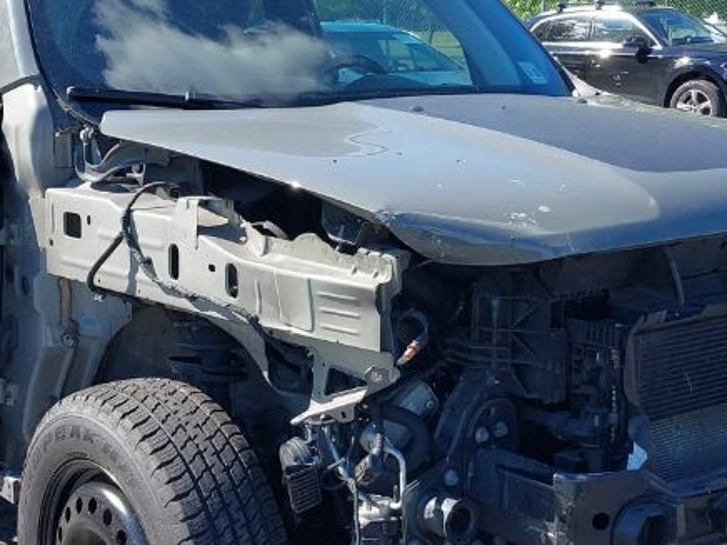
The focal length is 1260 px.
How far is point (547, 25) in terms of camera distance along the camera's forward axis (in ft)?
60.6

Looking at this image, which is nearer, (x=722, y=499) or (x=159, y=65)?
(x=722, y=499)

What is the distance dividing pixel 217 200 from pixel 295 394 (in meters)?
0.46

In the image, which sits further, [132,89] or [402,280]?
[132,89]

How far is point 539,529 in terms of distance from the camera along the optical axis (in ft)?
7.83

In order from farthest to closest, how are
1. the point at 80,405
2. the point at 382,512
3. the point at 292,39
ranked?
the point at 292,39 → the point at 80,405 → the point at 382,512

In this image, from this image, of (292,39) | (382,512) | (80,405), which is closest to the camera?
(382,512)

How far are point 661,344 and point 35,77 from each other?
169cm

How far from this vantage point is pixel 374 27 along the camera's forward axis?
3.82 m

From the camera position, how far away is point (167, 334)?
10.3ft

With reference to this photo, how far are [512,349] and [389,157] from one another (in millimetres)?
489

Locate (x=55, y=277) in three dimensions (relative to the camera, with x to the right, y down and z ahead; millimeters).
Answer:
(-770, 12, 3133)

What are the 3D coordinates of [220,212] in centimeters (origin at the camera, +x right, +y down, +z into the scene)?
(-30, -13, 265)

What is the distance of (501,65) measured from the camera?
4.08 meters

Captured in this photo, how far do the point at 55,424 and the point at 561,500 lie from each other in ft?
4.05

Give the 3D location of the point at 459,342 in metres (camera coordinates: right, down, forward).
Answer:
(0.20, 0.14, 2.59)

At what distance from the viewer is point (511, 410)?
8.51 feet

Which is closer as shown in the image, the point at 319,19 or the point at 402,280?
the point at 402,280

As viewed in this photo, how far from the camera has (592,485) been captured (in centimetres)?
237

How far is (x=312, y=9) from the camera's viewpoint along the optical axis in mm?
3748

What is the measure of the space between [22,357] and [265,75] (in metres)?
1.00

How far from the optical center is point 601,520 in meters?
2.40

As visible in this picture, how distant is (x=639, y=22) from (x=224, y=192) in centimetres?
1553
